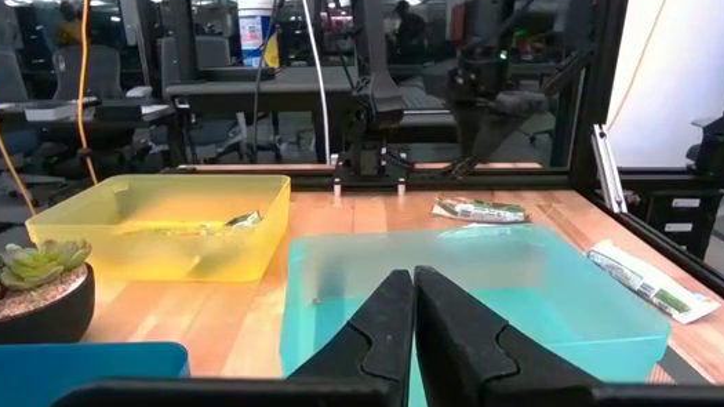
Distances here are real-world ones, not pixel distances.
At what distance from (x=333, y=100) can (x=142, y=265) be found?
0.647 metres

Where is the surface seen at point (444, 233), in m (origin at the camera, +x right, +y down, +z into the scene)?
(0.082, 0.030, 0.442)

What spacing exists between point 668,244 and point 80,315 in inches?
25.59

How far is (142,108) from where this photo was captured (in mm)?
1874

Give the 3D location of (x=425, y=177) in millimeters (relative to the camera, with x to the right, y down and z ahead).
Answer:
(110, -46, 780)

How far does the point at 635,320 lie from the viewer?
31.5 cm

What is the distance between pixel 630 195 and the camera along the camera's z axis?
775 millimetres

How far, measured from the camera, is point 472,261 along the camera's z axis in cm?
45.1

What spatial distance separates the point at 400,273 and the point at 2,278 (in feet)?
1.224

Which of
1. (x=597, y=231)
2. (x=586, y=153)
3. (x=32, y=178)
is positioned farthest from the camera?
(x=32, y=178)

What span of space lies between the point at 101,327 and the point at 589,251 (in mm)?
517

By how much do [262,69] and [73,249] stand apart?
94.3 centimetres

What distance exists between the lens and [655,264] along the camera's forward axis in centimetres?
51.6

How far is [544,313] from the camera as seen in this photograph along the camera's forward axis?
16.46 inches

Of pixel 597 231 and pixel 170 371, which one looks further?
pixel 597 231

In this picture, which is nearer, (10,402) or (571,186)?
(10,402)

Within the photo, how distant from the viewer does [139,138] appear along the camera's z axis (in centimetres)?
222.8

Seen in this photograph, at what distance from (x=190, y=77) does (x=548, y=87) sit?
83.0 centimetres

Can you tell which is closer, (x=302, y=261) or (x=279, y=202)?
(x=302, y=261)

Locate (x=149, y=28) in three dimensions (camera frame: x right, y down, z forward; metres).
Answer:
(-1.297, -1.070, 2.717)

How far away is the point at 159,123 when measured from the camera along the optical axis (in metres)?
1.862

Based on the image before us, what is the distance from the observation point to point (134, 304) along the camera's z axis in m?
0.442

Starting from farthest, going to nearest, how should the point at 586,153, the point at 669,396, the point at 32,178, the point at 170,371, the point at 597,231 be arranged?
the point at 32,178
the point at 586,153
the point at 597,231
the point at 170,371
the point at 669,396
